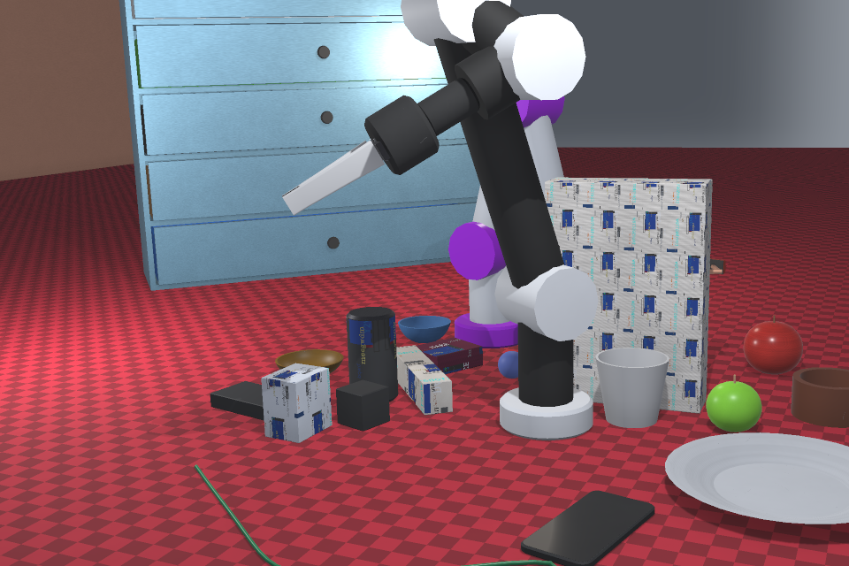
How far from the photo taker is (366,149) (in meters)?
1.00

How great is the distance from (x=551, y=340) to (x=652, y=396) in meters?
0.15

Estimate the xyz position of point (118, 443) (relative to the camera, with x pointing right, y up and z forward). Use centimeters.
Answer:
(-37.6, -19.7, 120.3)

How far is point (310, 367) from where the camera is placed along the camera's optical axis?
1.23 meters

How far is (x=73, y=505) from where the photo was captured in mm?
1028

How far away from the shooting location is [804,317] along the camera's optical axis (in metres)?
1.71

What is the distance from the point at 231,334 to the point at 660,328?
79.2 centimetres

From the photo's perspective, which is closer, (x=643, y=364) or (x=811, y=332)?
(x=643, y=364)

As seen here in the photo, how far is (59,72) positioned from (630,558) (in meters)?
4.91

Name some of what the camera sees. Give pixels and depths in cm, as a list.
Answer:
- bowl (424,328): 158.4 cm
- ball (508,364): 139.1 cm

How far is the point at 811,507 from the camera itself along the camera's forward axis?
0.96 meters

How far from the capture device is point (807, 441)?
1088 mm

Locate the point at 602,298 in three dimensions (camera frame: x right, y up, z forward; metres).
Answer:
(0.230, -0.020, 1.263)

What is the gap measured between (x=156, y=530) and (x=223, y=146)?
1.25m

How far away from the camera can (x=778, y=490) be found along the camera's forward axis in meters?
1.00

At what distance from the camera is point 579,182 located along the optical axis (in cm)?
124.5

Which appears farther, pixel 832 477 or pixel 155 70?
pixel 155 70
